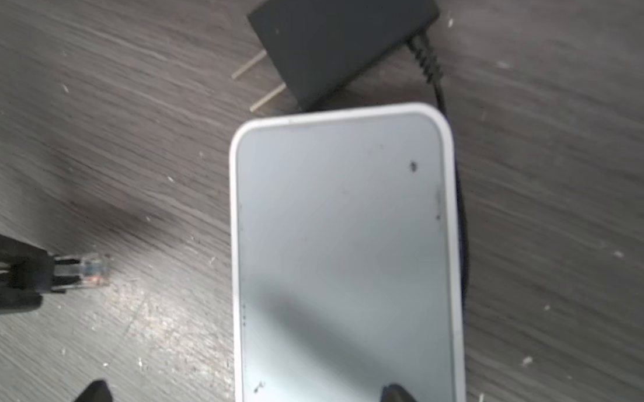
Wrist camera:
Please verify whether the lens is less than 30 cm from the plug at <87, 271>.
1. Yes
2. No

1

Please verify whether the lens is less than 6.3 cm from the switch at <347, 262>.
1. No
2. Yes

1

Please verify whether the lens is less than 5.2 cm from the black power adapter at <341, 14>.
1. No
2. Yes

1

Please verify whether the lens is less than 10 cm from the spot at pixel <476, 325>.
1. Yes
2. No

2

